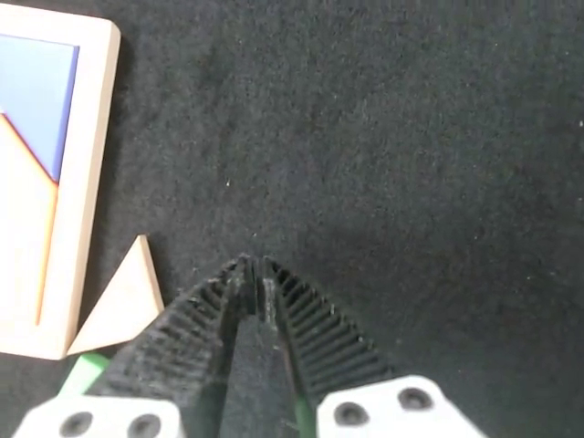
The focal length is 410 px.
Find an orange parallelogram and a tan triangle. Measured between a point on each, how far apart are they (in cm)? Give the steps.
Orange parallelogram: pixel (29, 192), depth: about 15.7 cm
Tan triangle: pixel (129, 305), depth: about 15.8 cm
Difference in the image plane: about 5.7 cm
Depth difference = 15.8 - 15.7 = 0.1 cm
Total distance = sqrt(difference in the image plane^2 + depth difference^2) = sqrt(5.7^2 + 0.1^2) = 5.7 cm
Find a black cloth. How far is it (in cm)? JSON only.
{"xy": [380, 146], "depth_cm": 16.7}
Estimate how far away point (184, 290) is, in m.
0.166
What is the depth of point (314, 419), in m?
0.079
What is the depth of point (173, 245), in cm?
16.6
